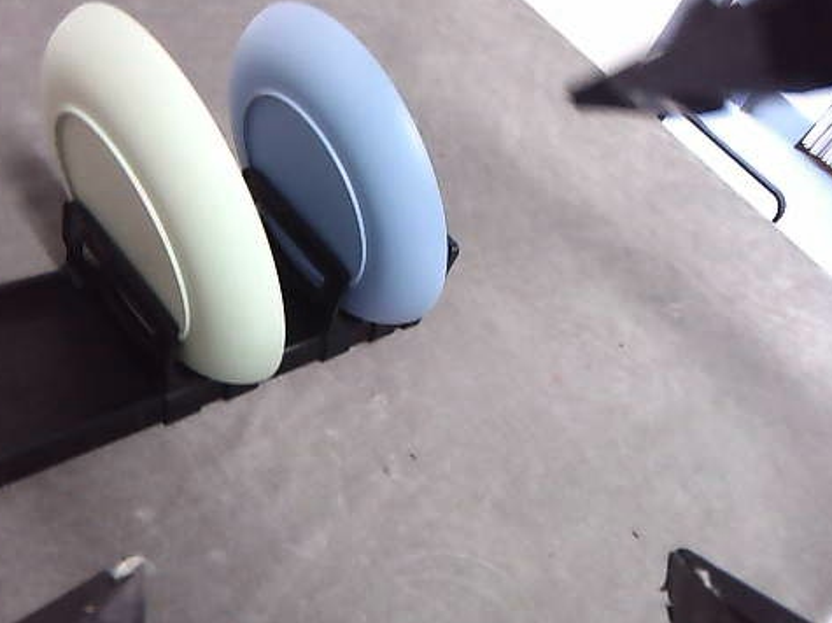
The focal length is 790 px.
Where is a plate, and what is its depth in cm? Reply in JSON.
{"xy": [321, 123], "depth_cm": 41.5}
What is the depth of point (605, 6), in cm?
134.9
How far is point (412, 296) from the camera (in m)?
0.475
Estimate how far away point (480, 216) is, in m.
0.710
